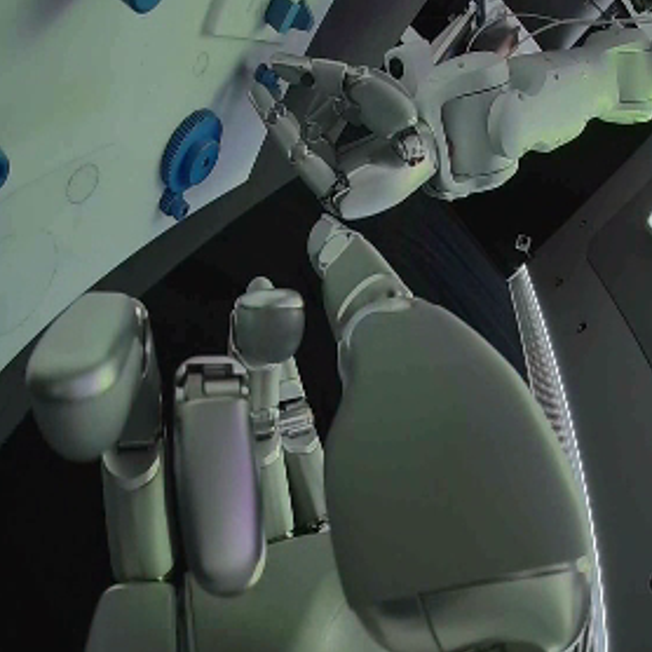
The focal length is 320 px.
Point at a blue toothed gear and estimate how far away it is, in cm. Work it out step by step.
Location: (191, 153)
Endpoints: (162, 212), (212, 111)
Size in the image = √((212 - 162)² + (212 - 111)²) = 113 px
True size ≈ 8.0 cm
Depth = focal length · true size / size in the image = 320 · 8.0 / 113 = 22.7 cm
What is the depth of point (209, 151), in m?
0.224
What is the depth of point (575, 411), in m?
1.773
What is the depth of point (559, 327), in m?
2.254
